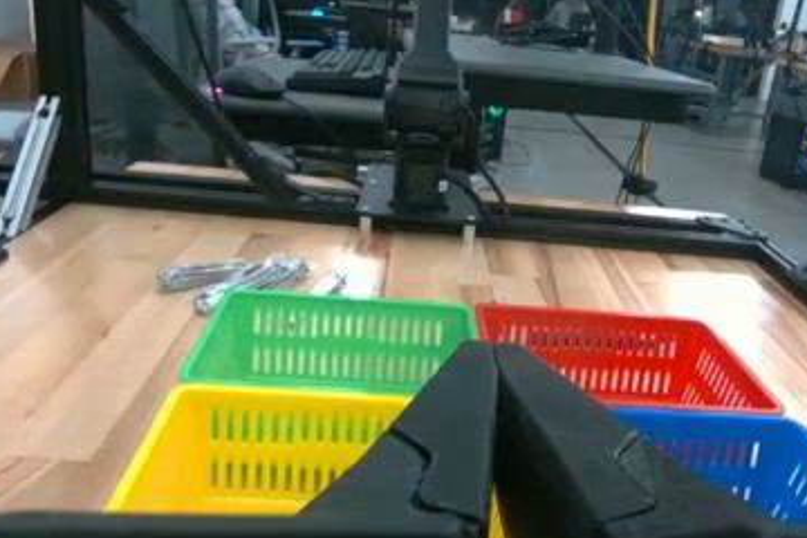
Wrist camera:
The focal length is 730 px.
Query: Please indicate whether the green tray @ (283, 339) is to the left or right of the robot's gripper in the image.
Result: Left
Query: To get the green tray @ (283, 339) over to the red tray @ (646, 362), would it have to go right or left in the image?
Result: Right
